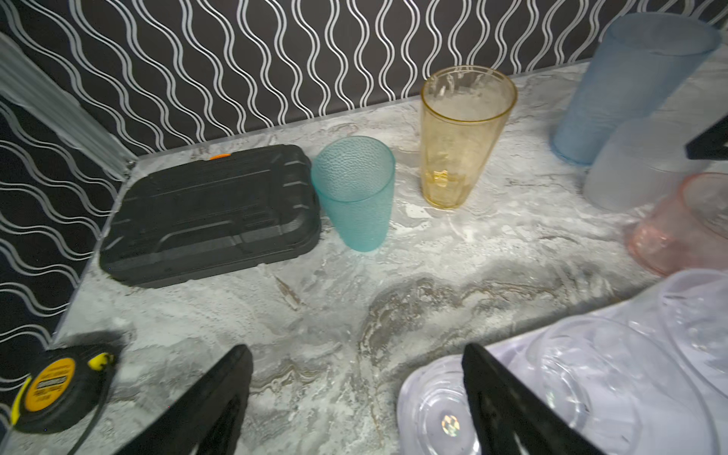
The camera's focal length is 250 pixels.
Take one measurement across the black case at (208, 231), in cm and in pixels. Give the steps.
Actual size ≈ 14.7 cm
Edge pixels: (193, 162), (218, 273)
Apparent size = √((218 - 193)² + (273 - 162)²) = 114 px
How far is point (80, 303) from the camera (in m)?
0.327
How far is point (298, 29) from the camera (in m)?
0.399
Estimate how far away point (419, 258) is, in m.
0.302
